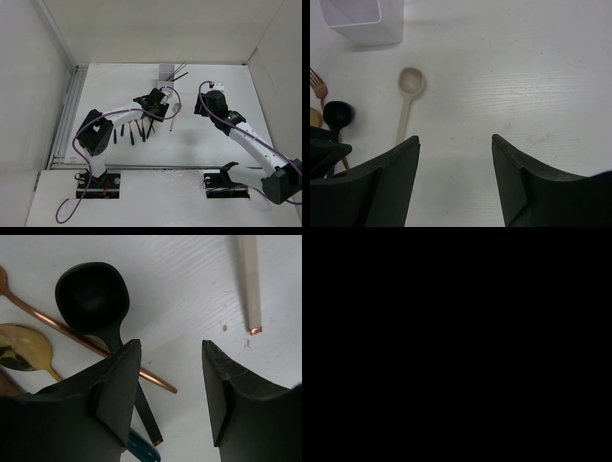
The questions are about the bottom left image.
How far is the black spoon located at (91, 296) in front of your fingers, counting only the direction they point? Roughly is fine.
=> 3 cm
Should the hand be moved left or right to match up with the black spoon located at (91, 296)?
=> left
